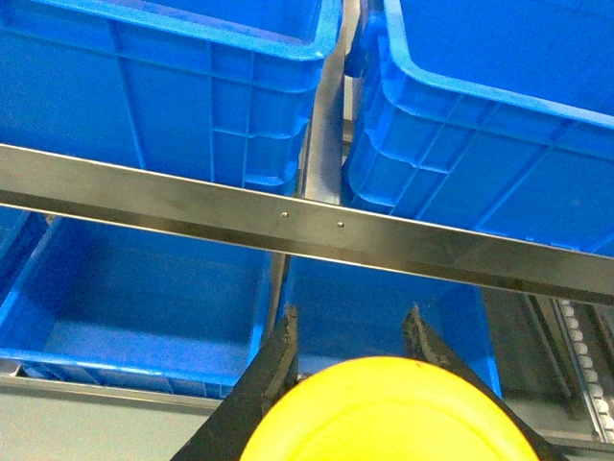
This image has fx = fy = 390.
* **3D distance between the spot at (566, 126) and the yellow button at (389, 414):** 31.2 cm
* **true distance the spot at (331, 34) to the spot at (517, 127):** 15.8 cm
* **the spot at (456, 122)–the spot at (426, 437) distance:** 27.2 cm
* **camera depth of the spot at (566, 126):** 29.1 cm
* **depth at the yellow button at (389, 414):** 6.2 cm
* **the spot at (59, 164) depth (from camera):** 34.9 cm
* **the spot at (456, 122) depth (from camera):** 29.5 cm
* **d(the spot at (59, 164), the spot at (344, 95)):** 32.3 cm
